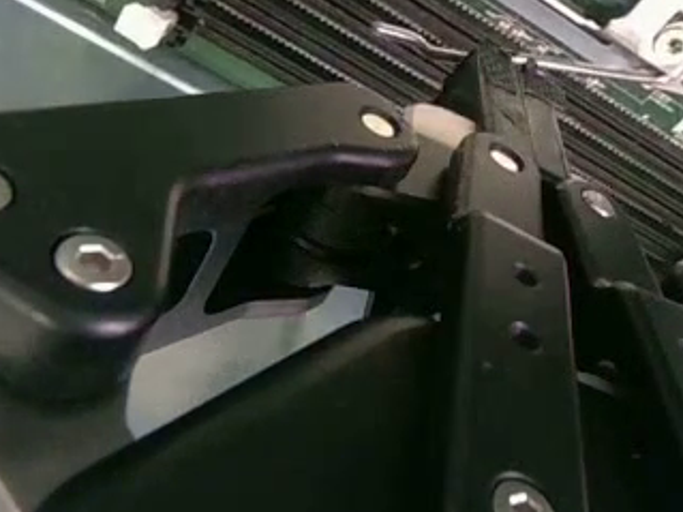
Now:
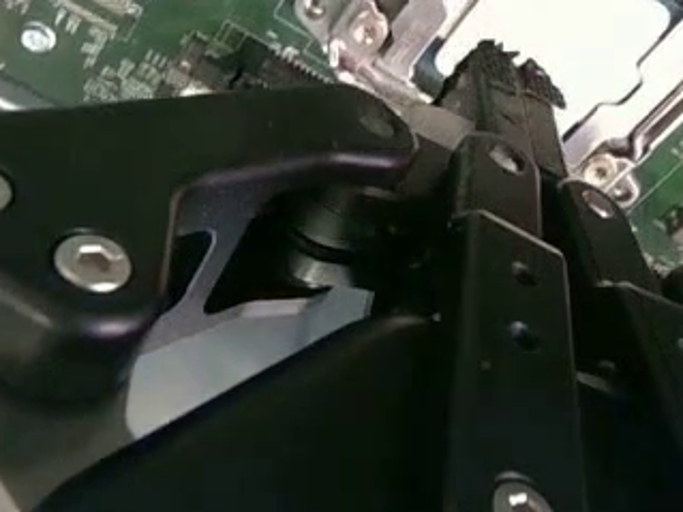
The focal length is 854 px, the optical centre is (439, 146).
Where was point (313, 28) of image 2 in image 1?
out of view
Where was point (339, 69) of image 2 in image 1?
out of view
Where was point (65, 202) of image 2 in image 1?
on the gripper
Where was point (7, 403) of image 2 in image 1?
on the gripper
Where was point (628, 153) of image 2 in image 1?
out of view
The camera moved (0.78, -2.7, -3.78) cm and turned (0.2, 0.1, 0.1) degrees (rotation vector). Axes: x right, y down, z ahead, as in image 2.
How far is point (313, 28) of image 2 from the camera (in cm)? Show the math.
Match in image 1: out of view, so can't triangulate
Estimated depth ≈ 20.1 cm
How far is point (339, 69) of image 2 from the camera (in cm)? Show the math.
Match in image 1: out of view, so can't triangulate
Estimated depth ≈ 20.3 cm
